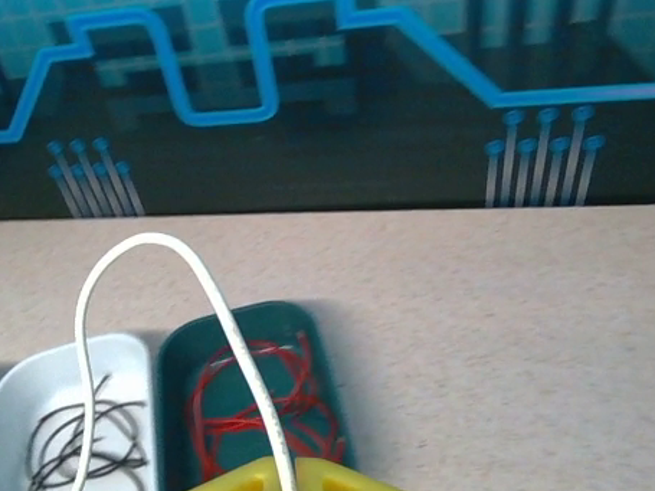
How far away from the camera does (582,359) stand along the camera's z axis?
1.854 feet

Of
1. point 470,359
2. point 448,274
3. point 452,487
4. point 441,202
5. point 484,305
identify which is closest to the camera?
point 452,487

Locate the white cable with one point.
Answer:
(235, 347)

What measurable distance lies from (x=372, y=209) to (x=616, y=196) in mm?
304

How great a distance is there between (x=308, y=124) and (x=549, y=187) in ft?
1.02

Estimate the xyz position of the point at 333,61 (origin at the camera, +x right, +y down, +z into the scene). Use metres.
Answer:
(0.005, -0.209, 0.657)

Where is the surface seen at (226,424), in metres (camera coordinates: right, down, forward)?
(-0.100, 0.177, 0.543)

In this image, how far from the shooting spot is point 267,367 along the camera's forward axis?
0.60 meters

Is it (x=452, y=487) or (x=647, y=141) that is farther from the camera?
(x=647, y=141)

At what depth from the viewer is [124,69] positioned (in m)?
0.69

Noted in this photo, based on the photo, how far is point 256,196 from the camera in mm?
794

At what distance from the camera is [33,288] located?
74.6 cm

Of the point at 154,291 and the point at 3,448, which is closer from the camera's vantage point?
the point at 3,448

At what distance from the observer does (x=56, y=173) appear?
80.8cm

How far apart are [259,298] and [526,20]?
1.370 ft

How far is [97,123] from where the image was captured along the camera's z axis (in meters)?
0.74

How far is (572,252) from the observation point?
0.68m

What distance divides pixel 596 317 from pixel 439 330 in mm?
161
